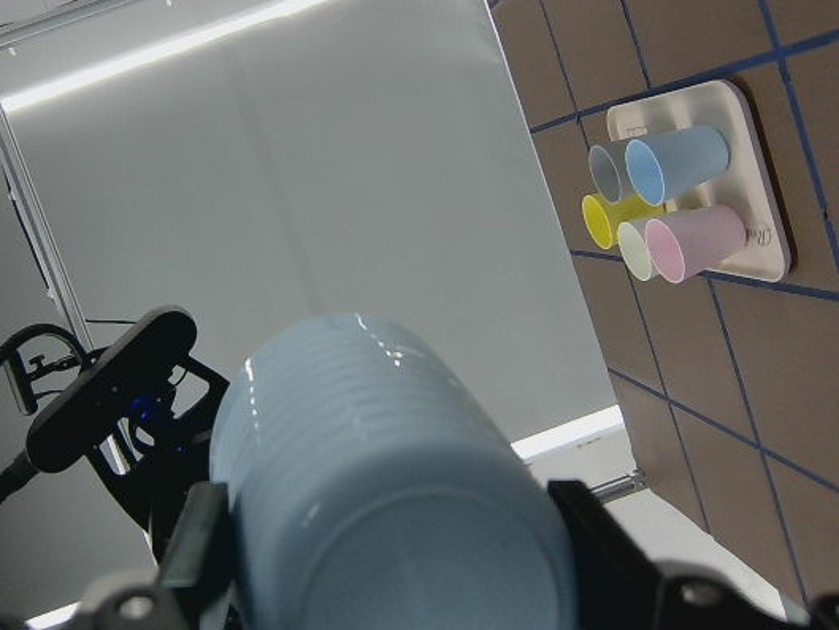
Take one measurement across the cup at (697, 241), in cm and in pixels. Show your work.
Real span ~ 6.6 cm
Edge pixels: (686, 210), (707, 266)
Span in the image = sqrt((707 - 686)**2 + (266 - 210)**2) = 60 px
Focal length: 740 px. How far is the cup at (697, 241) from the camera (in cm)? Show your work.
Depth = focal length * real span / span in the image = 740 * 6.6 / 60 = 81.4 cm
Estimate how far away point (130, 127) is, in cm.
248.4
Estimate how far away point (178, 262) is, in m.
2.545
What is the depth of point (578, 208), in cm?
128.1
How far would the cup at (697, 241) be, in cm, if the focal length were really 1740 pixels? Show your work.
Depth = focal length * real span / span in the image = 1740 * 6.6 / 60 = 191.4 cm
